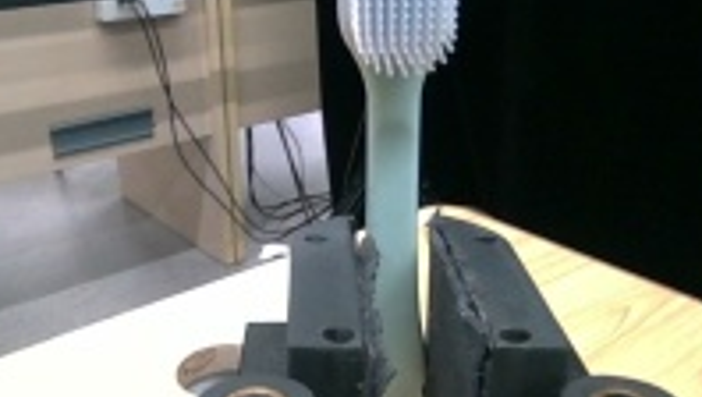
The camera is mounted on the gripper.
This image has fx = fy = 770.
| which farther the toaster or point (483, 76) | No toaster in view |
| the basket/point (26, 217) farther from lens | Not in view |
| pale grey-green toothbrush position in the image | (398, 171) |
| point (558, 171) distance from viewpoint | 1.27 m |
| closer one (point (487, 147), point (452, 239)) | Point (452, 239) |
